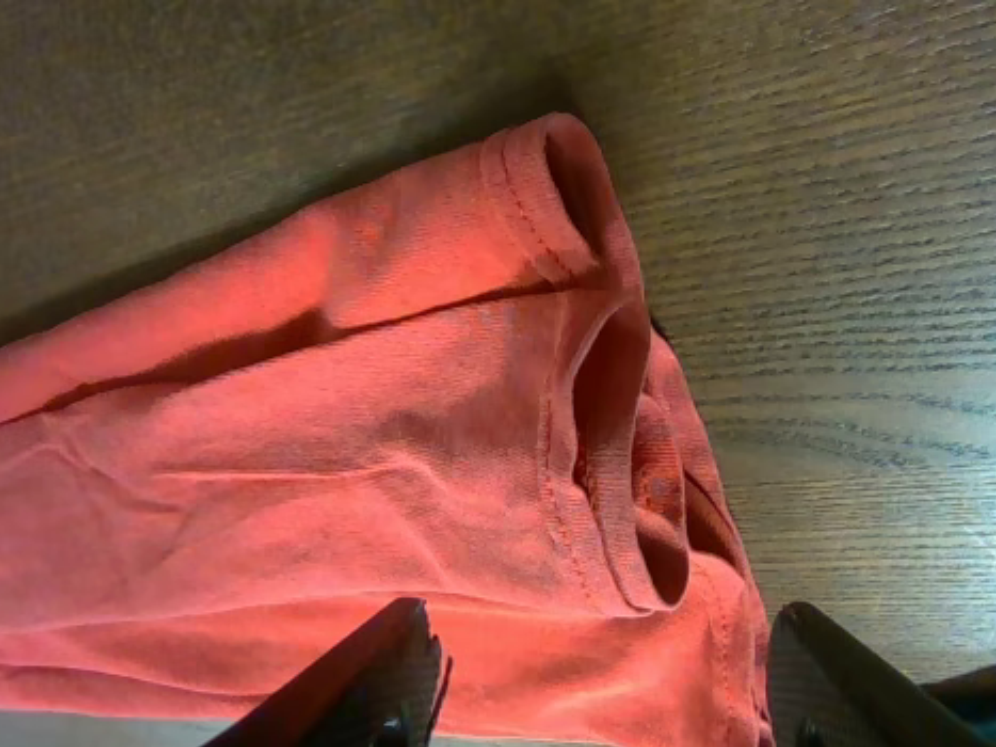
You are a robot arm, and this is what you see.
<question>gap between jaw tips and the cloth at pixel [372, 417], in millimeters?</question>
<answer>That's about 90 mm.</answer>
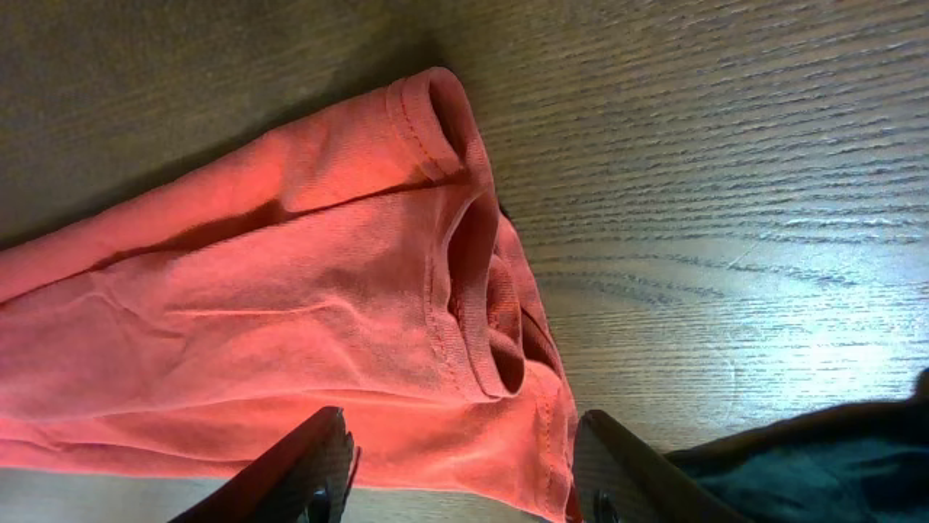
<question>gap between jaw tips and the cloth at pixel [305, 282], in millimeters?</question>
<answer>That's about 97 mm.</answer>
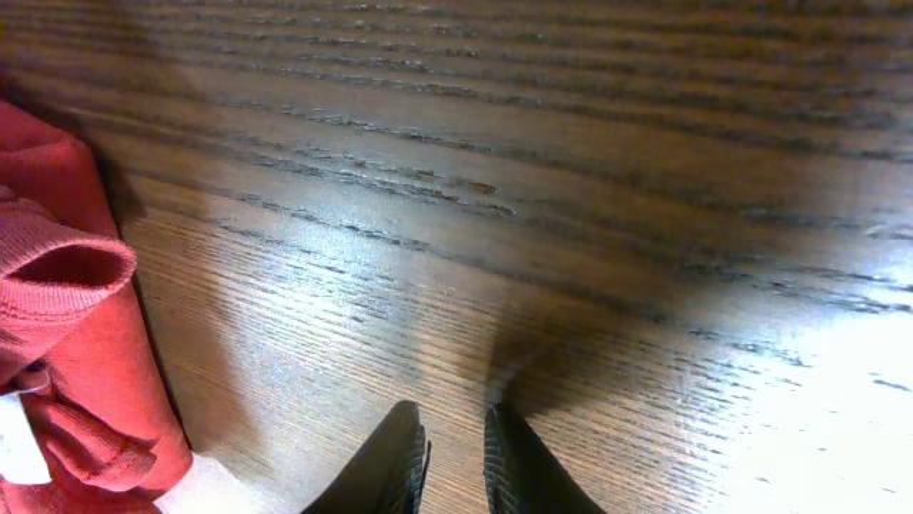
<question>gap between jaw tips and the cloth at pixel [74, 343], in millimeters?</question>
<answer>That's about 114 mm.</answer>
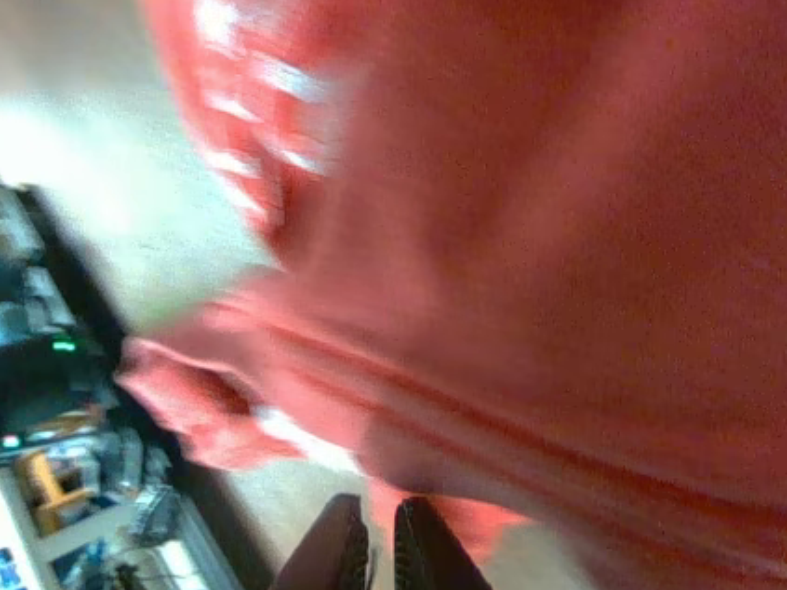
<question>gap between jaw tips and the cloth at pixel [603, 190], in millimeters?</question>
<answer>That's about 80 mm.</answer>
